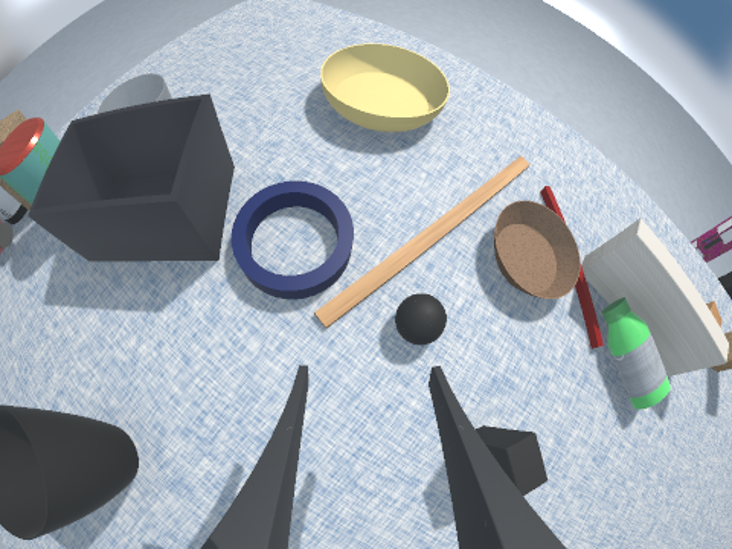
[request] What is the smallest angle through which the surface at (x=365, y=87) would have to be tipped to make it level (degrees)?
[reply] About 0°.
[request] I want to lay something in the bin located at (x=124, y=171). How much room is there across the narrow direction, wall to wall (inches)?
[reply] About 4 inches.
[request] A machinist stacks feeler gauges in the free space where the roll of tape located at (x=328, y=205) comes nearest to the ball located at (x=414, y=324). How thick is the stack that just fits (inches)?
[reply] About 2 inches.
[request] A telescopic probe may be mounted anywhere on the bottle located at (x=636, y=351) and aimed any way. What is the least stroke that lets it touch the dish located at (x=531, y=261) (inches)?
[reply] About 2 inches.
